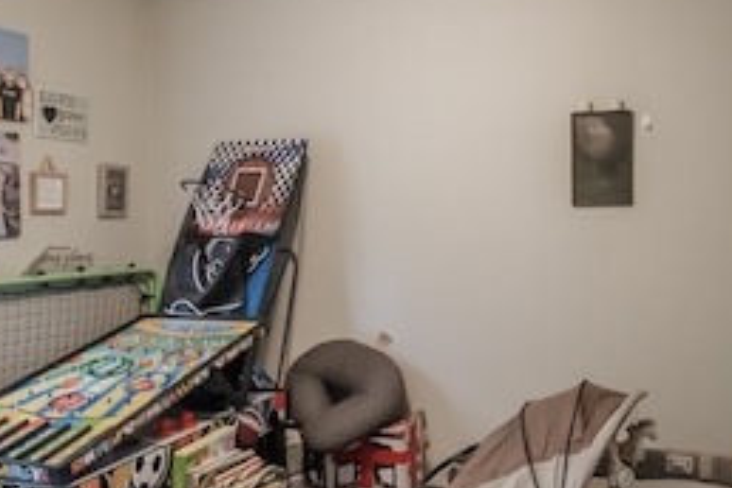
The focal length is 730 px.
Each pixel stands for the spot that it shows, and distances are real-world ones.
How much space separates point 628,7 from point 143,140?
2203 millimetres

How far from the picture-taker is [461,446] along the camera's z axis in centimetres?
298

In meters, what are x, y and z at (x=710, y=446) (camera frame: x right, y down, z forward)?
(1.32, 0.77, 2.59)

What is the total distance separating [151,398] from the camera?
7.80 ft

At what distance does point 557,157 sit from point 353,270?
3.25ft

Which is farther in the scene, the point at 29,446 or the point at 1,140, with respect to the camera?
the point at 1,140

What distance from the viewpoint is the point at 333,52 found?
3192 mm

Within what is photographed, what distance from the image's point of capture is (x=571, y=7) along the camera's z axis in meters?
2.75

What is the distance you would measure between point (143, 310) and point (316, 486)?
1082 millimetres

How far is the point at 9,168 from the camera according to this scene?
2964 millimetres

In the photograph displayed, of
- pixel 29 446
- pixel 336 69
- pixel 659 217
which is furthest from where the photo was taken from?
pixel 336 69

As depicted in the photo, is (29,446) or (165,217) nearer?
(29,446)

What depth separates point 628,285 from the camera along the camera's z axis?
8.89ft

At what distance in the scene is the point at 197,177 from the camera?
3.50 meters

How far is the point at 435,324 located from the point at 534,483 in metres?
1.36

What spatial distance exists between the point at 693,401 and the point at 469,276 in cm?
101

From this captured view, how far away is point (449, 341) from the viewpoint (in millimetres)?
3017

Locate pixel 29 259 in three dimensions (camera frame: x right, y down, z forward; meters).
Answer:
(-1.18, 0.05, 3.06)

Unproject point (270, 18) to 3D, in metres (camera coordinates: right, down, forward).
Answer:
(-0.37, -0.98, 3.32)

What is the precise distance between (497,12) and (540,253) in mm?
986

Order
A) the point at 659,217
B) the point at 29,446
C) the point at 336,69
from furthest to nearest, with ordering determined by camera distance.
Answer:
the point at 336,69
the point at 659,217
the point at 29,446

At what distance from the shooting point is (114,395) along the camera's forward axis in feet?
7.99

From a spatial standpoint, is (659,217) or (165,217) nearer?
(659,217)
